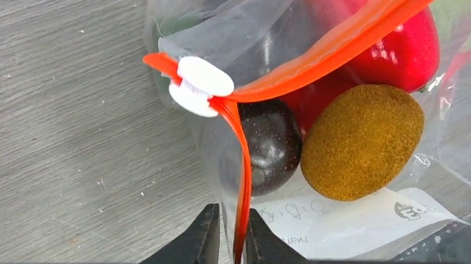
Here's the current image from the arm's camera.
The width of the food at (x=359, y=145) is 0.069 meters.
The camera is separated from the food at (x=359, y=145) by 0.162 meters.
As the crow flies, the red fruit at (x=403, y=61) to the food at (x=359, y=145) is 0.055 meters.
